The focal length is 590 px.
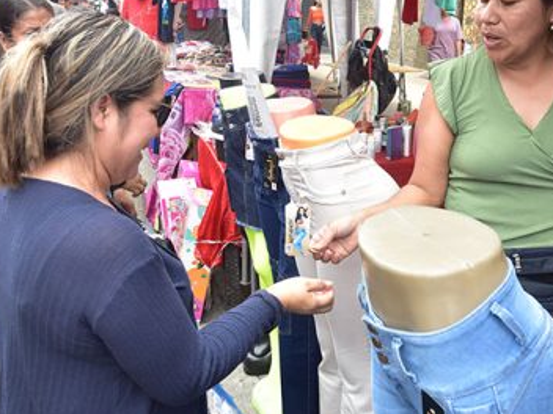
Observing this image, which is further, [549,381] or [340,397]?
[340,397]

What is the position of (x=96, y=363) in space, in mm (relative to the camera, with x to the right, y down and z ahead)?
(-323, 281, 1120)

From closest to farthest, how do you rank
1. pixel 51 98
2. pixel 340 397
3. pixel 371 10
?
pixel 51 98 → pixel 340 397 → pixel 371 10

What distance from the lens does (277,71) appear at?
169 inches

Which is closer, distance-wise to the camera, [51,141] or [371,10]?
[51,141]

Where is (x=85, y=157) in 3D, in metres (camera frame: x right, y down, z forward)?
(-0.36, -0.10, 1.16)

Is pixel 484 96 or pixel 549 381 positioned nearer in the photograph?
pixel 549 381

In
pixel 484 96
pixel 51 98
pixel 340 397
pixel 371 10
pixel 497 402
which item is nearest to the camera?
pixel 497 402

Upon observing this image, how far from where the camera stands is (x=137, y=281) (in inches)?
40.9

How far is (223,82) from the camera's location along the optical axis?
3.28 metres

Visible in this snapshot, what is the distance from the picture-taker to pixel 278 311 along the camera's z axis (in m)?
1.36

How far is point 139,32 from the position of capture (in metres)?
1.22

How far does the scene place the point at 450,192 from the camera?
159 cm

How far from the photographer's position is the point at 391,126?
9.91ft

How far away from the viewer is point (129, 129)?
118 cm

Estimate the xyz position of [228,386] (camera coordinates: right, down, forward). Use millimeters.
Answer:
(-235, 902, 3060)

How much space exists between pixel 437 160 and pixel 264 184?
70 cm

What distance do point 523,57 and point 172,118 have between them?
11.4 feet

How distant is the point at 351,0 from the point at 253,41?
3.58 metres

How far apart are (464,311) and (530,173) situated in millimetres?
776

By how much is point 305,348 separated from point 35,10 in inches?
86.4

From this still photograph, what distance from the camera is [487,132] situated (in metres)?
1.47

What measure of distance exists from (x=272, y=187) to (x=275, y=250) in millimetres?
300
